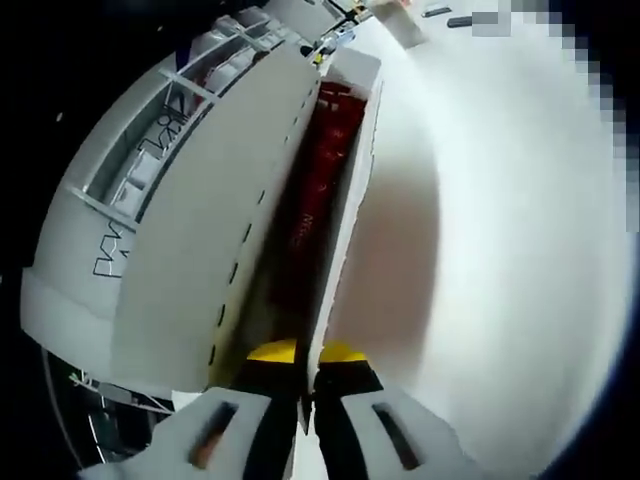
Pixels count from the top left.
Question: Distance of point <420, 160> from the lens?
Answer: It's about 18.8 cm away.

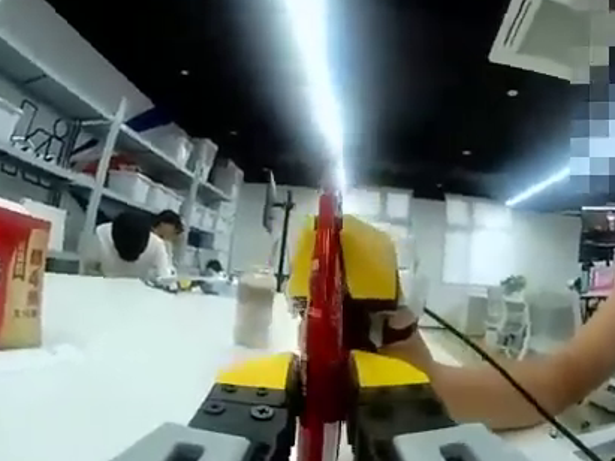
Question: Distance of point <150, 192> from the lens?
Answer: It's about 273.8 cm away.

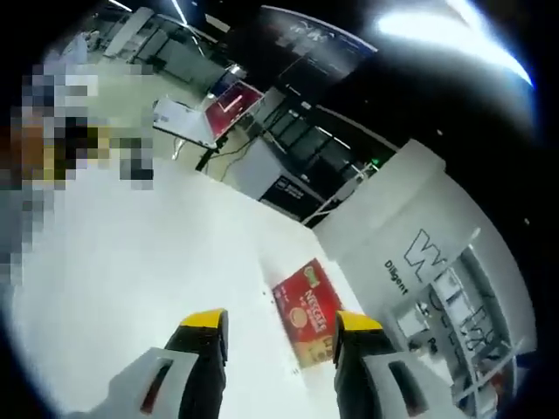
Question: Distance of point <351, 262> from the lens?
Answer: It's about 256.0 cm away.

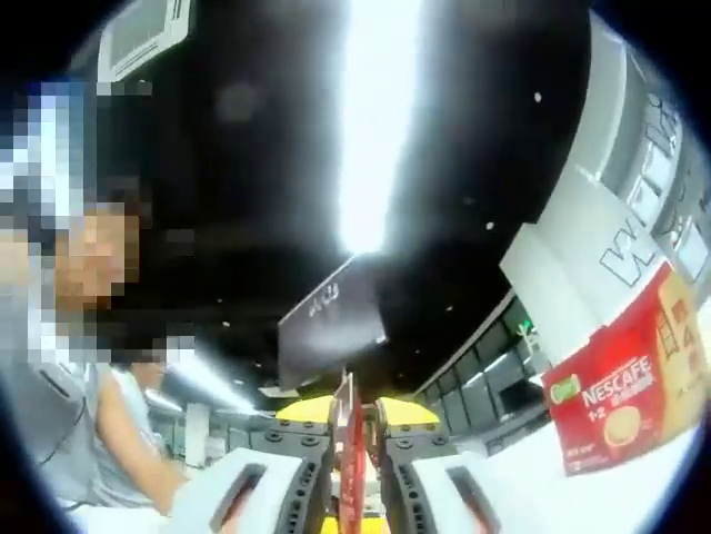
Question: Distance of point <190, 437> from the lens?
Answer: It's about 337.0 cm away.

